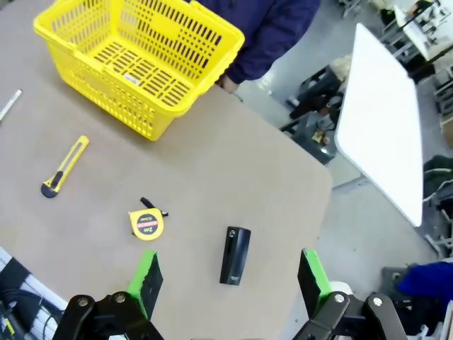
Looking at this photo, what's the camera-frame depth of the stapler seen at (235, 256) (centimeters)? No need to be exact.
Roughly 47 centimeters.
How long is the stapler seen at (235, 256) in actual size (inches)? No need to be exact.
Probably 4 inches.
